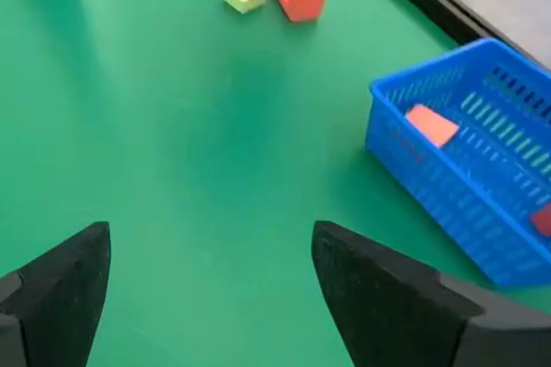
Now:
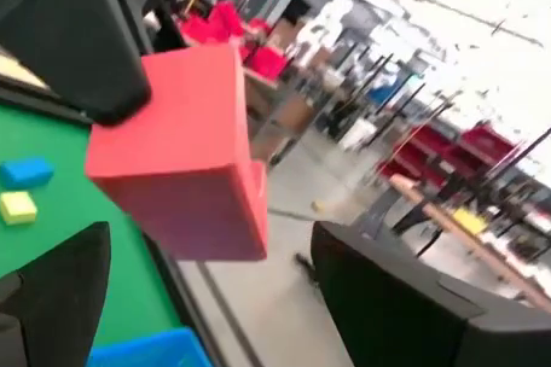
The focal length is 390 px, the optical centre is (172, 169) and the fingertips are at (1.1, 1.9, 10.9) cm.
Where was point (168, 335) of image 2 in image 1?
[467, 48]
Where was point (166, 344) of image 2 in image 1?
[467, 60]
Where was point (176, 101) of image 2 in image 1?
out of view
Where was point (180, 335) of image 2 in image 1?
[481, 45]
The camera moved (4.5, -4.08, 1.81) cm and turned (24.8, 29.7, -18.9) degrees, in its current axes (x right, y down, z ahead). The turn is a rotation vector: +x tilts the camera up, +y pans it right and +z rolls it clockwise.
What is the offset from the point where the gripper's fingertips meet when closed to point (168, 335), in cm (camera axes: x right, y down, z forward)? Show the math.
Match in image 1: (467, 48)
Lens distortion: small
Corrected for the turn = (467, 48) rotated by (-24.8, -29.7, 18.9) degrees = (217, 280)
Parallax in y = 280 - 335 = -55 px
Pixels from centre = 280 - 169 = 111 px
Depth = (focal length * move down - pixels from centre * move ahead) / parallax = (390 * (-4.08) - 111 * 1.81) / (-55) = (-1591.2 - 200.91) / (-55) = -1792.11 / (-55) = 32.6 cm
Right of the camera = (x - centre x) * depth / focal length = (168 - 172) * 32.6 / 390 = -0.3 cm
Down from the camera = (y - centre y) * depth / focal length = (335 - 169) * 32.6 / 390 = 13.9 cm
From the fingertips = (right, down, depth) - fingertips = (-0.3, 13.9, 32.6) - (1.1, 1.9, 10.9) = (-1.4, 12.0, 21.7) cm
Between the fingers? no
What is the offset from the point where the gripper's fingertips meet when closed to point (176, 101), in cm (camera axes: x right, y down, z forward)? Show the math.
Match in image 1: out of view, so can't triangulate
Depth by eye ~ 8.1 cm
Right of the camera = (x - centre x) * depth / focal length = (176 - 172) * 8.1 / 390 = 0.1 cm
Down from the camera = (y - centre y) * depth / focal length = (101 - 169) * 8.1 / 390 = -1.4 cm
From the fingertips = (right, down, depth) - fingertips = (0.1, -1.4, 8.1) - (1.1, 1.9, 10.9) = (-1.0, -3.3, -2.8) cm
Between the fingers? no
